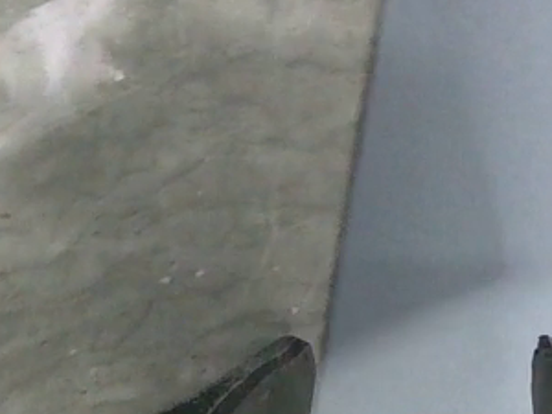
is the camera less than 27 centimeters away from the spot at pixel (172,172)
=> yes
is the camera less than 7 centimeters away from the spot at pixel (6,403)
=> no
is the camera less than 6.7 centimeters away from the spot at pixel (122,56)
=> no
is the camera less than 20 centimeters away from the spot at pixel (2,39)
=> yes
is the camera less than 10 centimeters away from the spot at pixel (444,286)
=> no
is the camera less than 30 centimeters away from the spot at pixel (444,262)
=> yes
